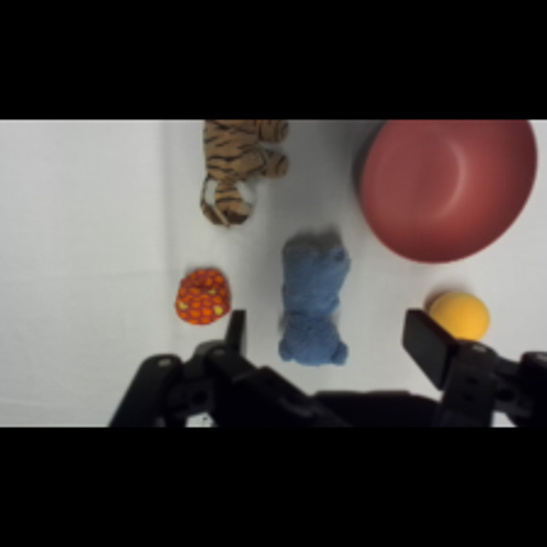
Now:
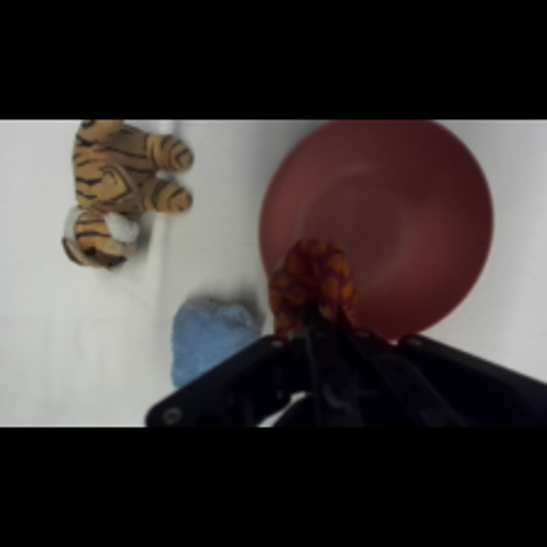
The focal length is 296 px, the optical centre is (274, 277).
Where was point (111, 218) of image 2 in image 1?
[240, 186]
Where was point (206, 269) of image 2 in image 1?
[300, 220]
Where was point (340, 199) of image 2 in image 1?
[409, 153]
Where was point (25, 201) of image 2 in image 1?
[151, 177]
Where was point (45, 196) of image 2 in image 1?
[167, 171]
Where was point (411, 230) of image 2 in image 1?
[465, 174]
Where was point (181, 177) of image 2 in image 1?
[282, 146]
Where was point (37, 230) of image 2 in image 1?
[163, 200]
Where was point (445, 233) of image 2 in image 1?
[495, 174]
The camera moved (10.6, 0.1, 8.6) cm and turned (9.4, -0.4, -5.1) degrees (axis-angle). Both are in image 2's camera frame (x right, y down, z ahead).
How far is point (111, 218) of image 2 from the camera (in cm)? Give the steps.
Match in image 1: (240, 186)
Lens distortion: small
With the camera's turn undone = (240, 186) rotated by (-9.4, 0.4, 5.1) degrees = (249, 235)
Shift in x = 249 - 111 = 138 px
Pixels from centre = 249 - 274 = -25 px
Depth = (focal length * move right - pixels from centre * move ahead) / shift = (296 * 10.6 - (-25) * 8.6) / 138 = (3137.6 - (-215)) / 138 = 3352.6 / 138 = 24.3 cm
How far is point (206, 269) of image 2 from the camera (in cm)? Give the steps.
Match in image 1: (300, 220)
Lens distortion: small
With the camera's turn undone = (300, 220) rotated by (-9.4, 0.4, 5.1) degrees = (304, 272)
Shift in x = 304 - 206 = 98 px
Pixels from centre = 304 - 274 = 30 px
Depth = (focal length * move right - pixels from centre * move ahead) / shift = (296 * 10.6 - 30 * 8.6) / 98 = (3137.6 - 258) / 98 = 2879.6 / 98 = 29.4 cm
